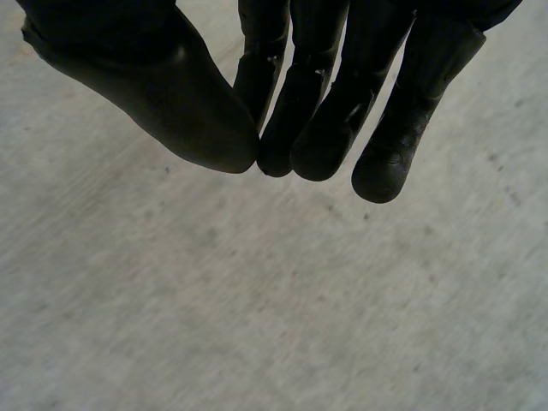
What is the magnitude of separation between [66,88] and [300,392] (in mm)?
622

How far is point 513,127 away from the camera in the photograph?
2.036 feet

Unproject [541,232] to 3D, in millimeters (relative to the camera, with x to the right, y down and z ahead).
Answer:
(476, 52, 588)

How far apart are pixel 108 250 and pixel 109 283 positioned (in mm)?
51

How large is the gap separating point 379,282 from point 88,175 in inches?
19.77

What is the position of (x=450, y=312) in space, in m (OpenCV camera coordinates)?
(0.294, 0.179, 0.547)

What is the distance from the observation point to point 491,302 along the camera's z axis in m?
0.556

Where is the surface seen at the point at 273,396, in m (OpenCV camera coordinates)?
(0.004, 0.289, 0.499)

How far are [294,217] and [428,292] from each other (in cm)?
25.2

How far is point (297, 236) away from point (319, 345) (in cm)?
17.1

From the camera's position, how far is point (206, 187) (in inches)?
21.78

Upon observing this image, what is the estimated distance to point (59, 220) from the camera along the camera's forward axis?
525 mm

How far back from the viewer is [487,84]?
63.5cm

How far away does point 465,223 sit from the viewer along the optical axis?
1.897 feet

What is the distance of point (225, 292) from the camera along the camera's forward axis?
0.523 meters

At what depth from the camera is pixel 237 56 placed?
2.053ft

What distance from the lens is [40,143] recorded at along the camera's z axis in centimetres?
54.6

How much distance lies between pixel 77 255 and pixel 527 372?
0.737 m
